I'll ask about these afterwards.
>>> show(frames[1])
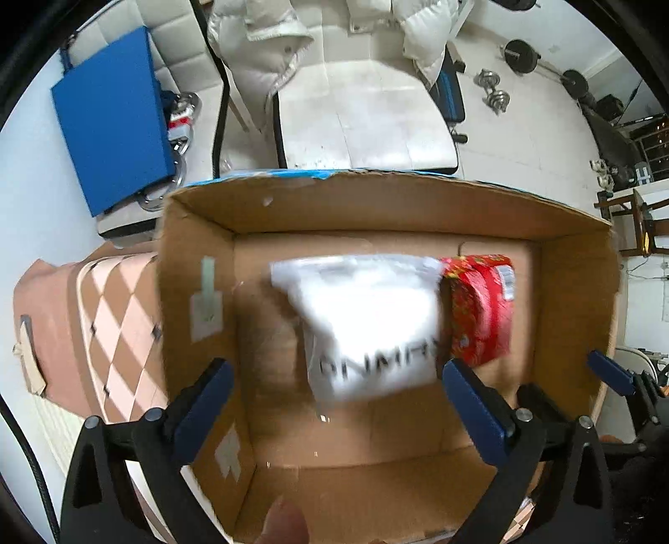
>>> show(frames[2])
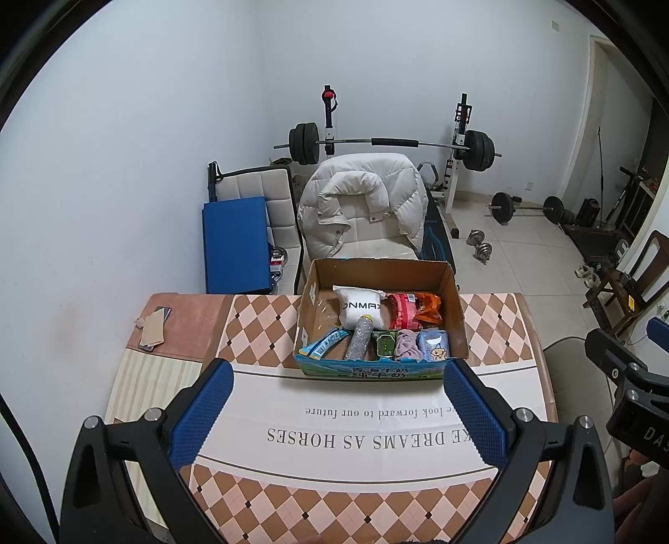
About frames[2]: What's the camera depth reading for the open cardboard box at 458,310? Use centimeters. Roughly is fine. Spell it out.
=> Fifty centimetres.
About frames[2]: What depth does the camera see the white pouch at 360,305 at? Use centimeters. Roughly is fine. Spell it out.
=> Fifty-six centimetres.
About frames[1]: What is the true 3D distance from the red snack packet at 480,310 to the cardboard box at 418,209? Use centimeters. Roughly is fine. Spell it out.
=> Nine centimetres.
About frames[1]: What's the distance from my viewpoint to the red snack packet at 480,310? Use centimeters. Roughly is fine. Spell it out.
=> Eighteen centimetres.
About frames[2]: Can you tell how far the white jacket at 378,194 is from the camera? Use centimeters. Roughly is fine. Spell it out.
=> One hundred five centimetres.
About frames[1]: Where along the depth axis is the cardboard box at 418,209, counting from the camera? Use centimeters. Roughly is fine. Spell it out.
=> Fifteen centimetres.
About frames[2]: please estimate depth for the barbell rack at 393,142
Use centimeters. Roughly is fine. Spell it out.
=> One hundred fifty-three centimetres.
